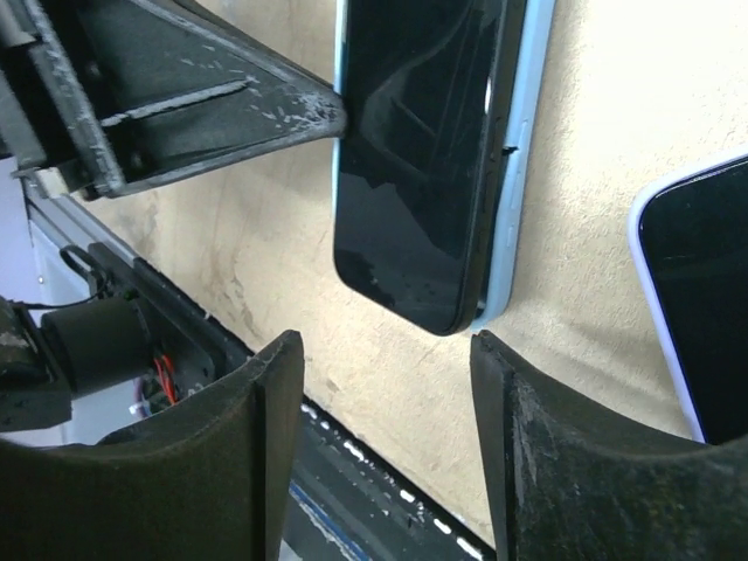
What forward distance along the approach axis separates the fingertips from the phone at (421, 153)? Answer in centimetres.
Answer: 5.0 centimetres
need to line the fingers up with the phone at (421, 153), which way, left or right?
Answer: Right
